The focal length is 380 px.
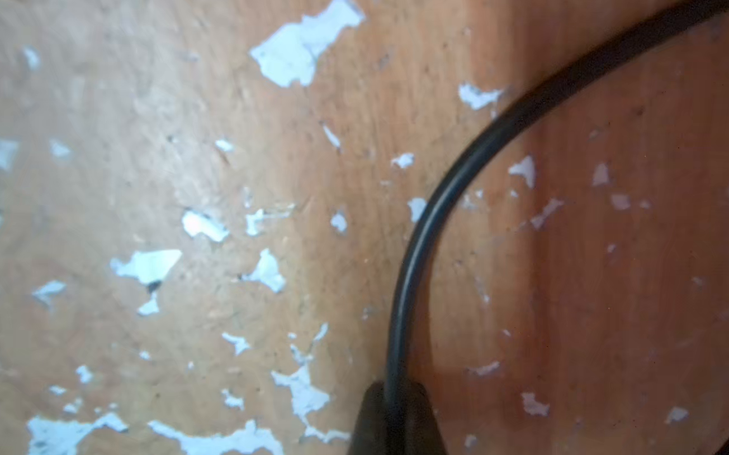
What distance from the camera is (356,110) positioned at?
7.0cm

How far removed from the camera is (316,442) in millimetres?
106

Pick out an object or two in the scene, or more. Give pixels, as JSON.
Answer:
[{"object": "cord", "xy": [450, 177]}]

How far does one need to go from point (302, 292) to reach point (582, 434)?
0.090m

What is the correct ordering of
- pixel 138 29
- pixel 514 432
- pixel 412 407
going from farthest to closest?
pixel 514 432 > pixel 412 407 > pixel 138 29

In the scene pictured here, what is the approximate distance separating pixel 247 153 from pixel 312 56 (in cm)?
2.1

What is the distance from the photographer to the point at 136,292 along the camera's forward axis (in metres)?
0.086

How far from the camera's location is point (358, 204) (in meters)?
0.078

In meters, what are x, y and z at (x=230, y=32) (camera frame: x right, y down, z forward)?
(-0.023, -0.031, 0.064)

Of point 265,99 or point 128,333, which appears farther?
point 128,333

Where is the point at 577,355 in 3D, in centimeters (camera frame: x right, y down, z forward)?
(5.6, 3.1, 9.6)

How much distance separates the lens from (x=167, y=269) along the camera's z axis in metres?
0.083

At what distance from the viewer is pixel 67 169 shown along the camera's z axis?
0.243 ft

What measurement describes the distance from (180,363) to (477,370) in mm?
71

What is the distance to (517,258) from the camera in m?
0.084

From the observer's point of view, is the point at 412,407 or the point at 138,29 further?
the point at 412,407

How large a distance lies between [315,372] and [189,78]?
67 millimetres

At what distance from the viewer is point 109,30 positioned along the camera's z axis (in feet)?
0.210
